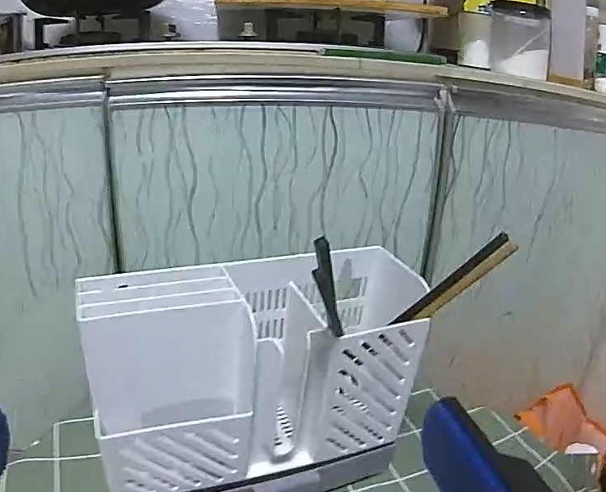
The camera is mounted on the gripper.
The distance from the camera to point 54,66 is 21.8 inches.
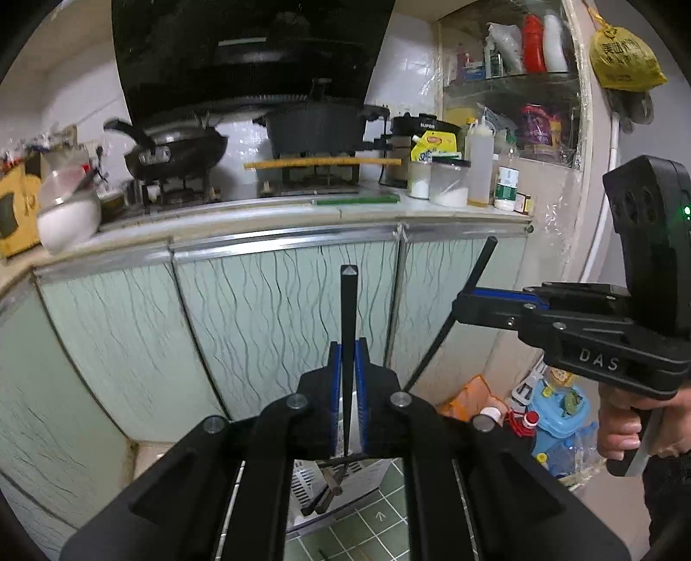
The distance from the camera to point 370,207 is 20.3 inches.
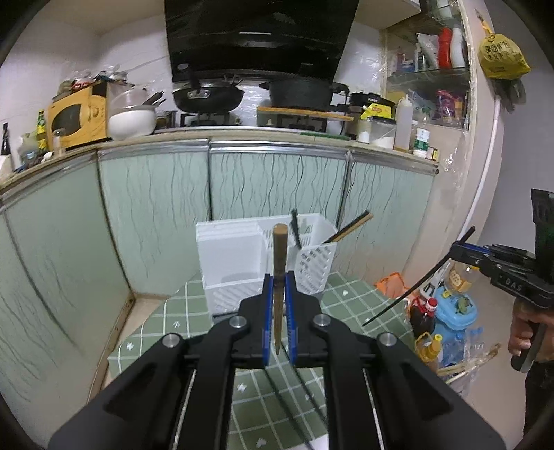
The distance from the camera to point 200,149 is 23.4 inches.
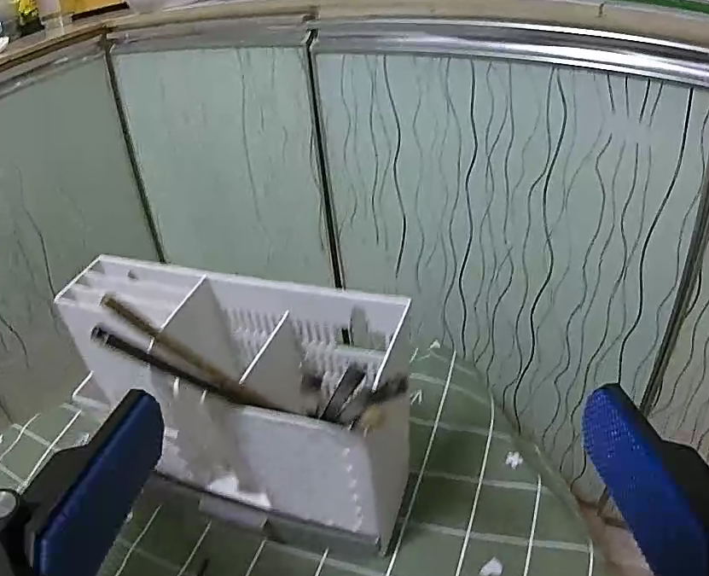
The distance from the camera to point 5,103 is 25.7 inches.
